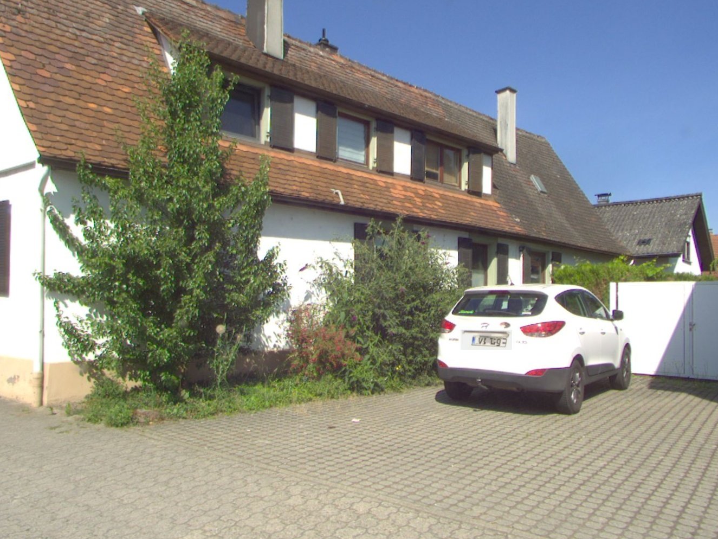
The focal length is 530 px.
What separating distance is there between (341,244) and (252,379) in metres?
3.11

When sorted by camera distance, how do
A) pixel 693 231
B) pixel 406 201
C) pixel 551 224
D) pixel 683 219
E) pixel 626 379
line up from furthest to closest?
pixel 693 231, pixel 683 219, pixel 551 224, pixel 406 201, pixel 626 379

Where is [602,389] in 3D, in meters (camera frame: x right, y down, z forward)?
(4.15, 1.97, 9.12)

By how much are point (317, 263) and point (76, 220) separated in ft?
13.3

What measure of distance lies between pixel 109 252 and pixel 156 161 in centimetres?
148

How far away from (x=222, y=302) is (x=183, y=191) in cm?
151

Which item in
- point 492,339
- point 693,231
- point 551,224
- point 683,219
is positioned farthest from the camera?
point 693,231

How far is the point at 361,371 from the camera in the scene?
8.42 metres

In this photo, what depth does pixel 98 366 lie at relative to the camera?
657 centimetres

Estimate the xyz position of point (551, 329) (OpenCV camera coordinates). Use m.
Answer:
(2.38, 0.72, 6.64)

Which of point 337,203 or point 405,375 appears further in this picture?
point 337,203

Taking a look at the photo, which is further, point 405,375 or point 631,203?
point 631,203

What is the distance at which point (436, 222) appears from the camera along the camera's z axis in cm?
1163

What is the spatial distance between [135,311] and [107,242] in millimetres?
1149

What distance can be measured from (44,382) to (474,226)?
30.3ft

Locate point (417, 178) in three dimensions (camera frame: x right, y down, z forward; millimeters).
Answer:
(1390, -2080, 12781)

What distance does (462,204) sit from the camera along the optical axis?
13.4 m

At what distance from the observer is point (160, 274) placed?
6.41 metres

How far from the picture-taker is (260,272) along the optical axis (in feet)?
25.7

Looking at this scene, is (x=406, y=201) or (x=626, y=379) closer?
(x=626, y=379)

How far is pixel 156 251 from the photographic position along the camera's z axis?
6.52 meters

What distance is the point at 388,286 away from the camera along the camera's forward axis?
895 centimetres

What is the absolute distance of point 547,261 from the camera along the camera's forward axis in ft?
50.6
